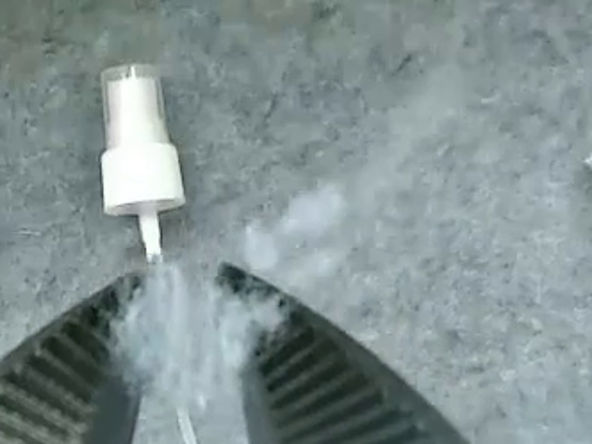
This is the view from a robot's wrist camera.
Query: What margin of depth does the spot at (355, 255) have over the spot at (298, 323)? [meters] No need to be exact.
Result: About 0.12m.
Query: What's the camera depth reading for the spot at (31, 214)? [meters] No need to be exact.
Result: About 0.24m.
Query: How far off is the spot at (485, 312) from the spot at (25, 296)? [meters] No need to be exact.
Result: About 0.13m.
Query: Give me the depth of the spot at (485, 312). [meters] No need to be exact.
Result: About 0.23m.
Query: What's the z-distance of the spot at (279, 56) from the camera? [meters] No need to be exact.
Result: About 0.24m.
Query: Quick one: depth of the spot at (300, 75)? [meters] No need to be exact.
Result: About 0.24m.
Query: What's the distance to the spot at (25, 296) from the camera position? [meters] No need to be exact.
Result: About 0.23m.
